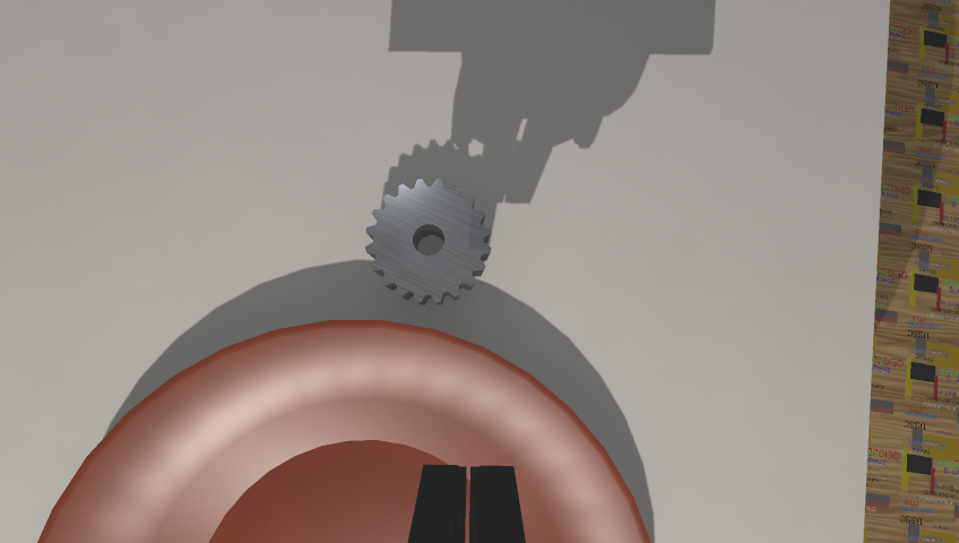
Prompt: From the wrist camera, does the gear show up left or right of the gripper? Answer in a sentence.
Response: Pretty sure it's left.

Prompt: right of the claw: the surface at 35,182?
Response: no

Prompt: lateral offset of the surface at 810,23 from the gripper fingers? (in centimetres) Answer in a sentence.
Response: It comes to 15.7 cm to the right.

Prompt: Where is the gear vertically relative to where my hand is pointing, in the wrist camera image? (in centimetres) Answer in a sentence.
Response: Shift 3.5 cm up to line up.

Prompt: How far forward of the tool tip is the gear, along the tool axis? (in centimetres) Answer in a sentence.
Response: I'd say 9.2 cm.

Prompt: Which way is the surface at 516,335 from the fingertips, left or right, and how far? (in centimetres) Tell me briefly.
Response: Roughly 1.8 cm to the right for the surface at 516,335.

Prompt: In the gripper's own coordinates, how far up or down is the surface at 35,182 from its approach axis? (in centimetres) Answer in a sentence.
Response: Move 4.6 cm up.

